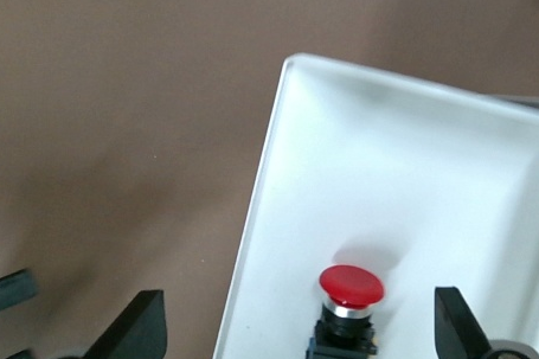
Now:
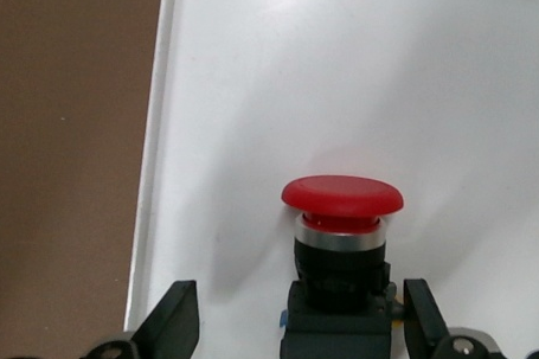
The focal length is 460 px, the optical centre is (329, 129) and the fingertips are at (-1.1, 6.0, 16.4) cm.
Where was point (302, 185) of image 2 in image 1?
[330, 277]
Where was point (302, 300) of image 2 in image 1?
[322, 335]
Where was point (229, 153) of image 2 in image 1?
[288, 246]
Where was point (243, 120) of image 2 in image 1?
[299, 229]
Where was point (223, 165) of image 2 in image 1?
[284, 252]
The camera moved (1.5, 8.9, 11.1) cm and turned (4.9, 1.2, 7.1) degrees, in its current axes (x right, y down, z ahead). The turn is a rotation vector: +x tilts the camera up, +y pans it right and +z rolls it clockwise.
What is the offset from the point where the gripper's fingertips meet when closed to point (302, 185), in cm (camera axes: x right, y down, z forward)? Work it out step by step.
Same point in image 1: (330, 277)
Lens distortion: small
Corrected for the turn = (330, 277) rotated by (-4.9, -1.2, -7.1) degrees = (342, 321)
Disparity in y = 321 - 185 = 136 px
Pixels from centre = 321 - 129 = 192 px
Depth = (focal length × move down - pixels from centre × move ahead) / disparity = (460 × 8.9 - 192 × 11.1) / 136 = (4094 - 2131.2) / 136 = 1962.8 / 136 = 14.4 cm
Right of the camera = (x - centre x) × depth / focal length = (302 - 329) × 14.4 / 460 = -0.8 cm
Down from the camera = (y - centre y) × depth / focal length = (185 - 129) × 14.4 / 460 = 1.8 cm
From the fingertips = (right, down, depth) - fingertips = (-0.8, 1.8, 14.4) - (-1.1, 6.0, 16.4) = (0.3, -4.2, -2.0) cm
Would closing now pinch that exact spot? no
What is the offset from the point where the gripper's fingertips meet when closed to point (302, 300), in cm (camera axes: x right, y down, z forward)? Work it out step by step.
Same point in image 1: (322, 335)
Lens distortion: small
Corrected for the turn = (322, 335) rotated by (-4.9, -1.2, -7.1) degrees = (341, 384)
Disparity in y = 384 - 300 = 84 px
Pixels from centre = 384 - 129 = 255 px
Depth = (focal length × move down - pixels from centre × move ahead) / disparity = (460 × 8.9 - 255 × 11.1) / 84 = (4094 - 2830.5) / 84 = 1263.5 / 84 = 15.0 cm
Right of the camera = (x - centre x) × depth / focal length = (302 - 329) × 15.0 / 460 = -0.9 cm
Down from the camera = (y - centre y) × depth / focal length = (300 - 129) × 15.0 / 460 = 5.6 cm
From the fingertips = (right, down, depth) - fingertips = (-0.9, 5.6, 15.0) - (-1.1, 6.0, 16.4) = (0.2, -0.4, -1.4) cm
Would closing now pinch that exact spot? yes
